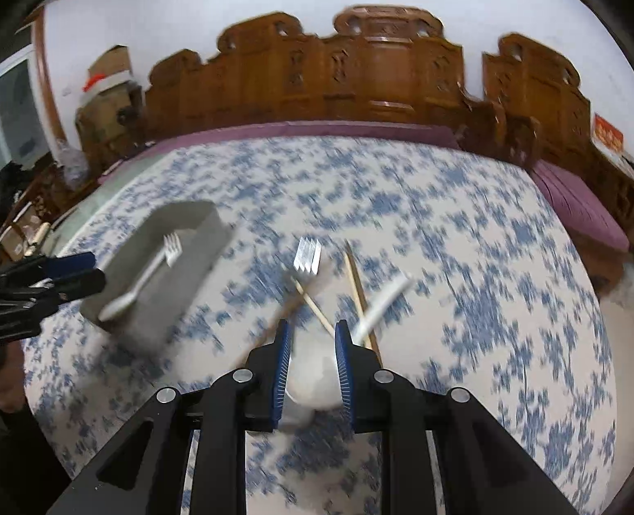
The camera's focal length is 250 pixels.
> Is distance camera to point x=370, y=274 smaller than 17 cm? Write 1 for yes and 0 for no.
0
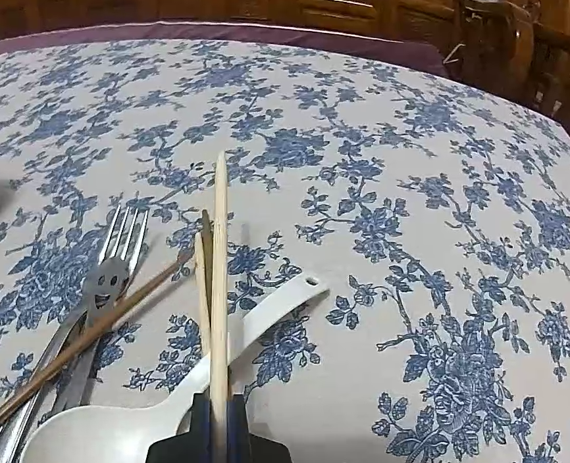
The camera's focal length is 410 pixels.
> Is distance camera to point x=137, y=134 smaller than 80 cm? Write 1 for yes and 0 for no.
1
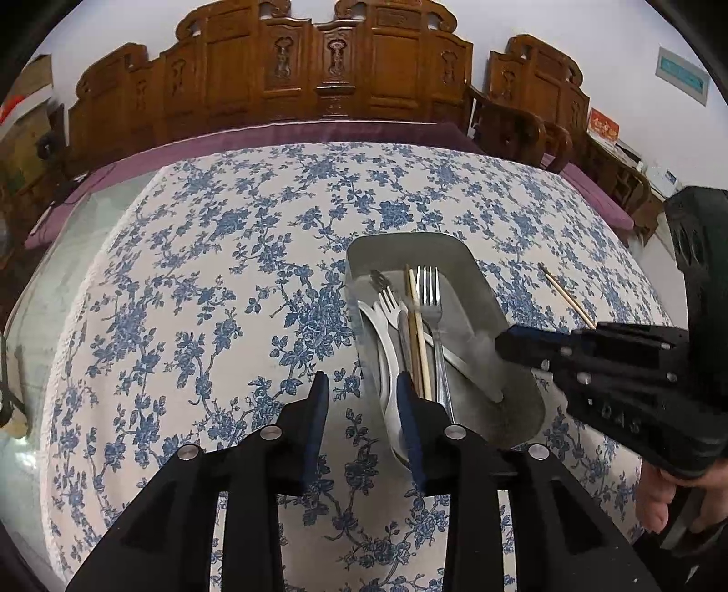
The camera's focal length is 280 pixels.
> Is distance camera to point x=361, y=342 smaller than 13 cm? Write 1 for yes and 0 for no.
0
